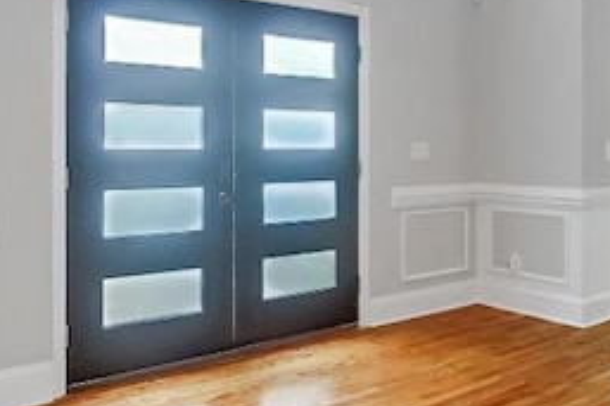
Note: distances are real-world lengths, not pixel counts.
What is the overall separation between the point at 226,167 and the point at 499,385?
1.89 m

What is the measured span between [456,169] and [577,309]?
4.20 feet

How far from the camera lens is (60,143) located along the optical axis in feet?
11.6

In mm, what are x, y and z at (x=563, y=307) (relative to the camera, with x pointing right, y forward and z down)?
(1748, 4692, 695)

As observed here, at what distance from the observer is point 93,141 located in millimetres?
3664

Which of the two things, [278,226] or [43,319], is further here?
[278,226]

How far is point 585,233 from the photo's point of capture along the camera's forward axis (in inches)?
182

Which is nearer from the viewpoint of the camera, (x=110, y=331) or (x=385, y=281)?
(x=110, y=331)

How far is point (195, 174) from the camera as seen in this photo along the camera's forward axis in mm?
3998

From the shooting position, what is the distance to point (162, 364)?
397cm

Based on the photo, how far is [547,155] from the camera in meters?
4.74

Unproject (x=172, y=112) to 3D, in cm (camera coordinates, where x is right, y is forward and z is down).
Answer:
(-71, 390, -50)

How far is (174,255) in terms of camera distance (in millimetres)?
3953

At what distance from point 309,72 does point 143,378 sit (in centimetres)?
200

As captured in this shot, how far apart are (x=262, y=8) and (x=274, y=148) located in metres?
0.84

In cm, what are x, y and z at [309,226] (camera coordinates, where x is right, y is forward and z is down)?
(4, 449, 14)

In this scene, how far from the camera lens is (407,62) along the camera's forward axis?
189 inches

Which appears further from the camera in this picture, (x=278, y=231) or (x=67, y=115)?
(x=278, y=231)

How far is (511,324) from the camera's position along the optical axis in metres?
4.70

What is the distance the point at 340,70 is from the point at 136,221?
1.63 meters

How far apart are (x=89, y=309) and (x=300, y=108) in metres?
1.66
